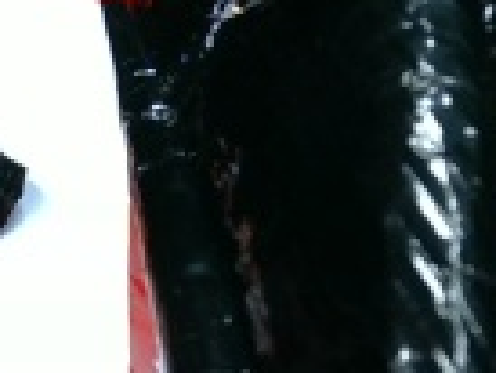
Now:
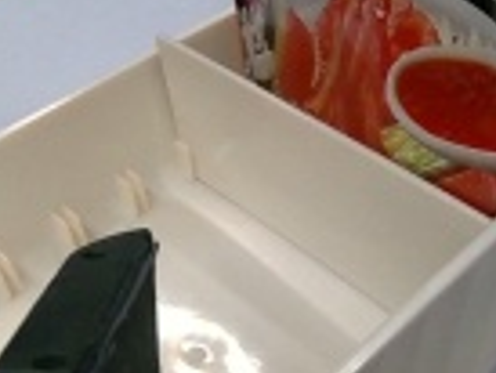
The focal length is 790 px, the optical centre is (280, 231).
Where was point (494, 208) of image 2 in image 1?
out of view
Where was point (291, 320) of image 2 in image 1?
out of view
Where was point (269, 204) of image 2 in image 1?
out of view
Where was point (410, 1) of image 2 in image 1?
out of view
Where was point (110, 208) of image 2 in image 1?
out of view
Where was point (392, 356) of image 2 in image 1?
out of view
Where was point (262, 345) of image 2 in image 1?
out of view
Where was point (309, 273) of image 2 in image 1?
out of view
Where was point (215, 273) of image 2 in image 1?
out of view
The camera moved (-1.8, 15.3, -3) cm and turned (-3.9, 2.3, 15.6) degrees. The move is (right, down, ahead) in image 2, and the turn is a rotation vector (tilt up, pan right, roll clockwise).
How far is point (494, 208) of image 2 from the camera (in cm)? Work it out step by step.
Same point in image 1: out of view, so can't triangulate
Depth ~ 18.0 cm
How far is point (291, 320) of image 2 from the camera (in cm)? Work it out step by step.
Same point in image 1: out of view, so can't triangulate
Depth ~ 23.7 cm
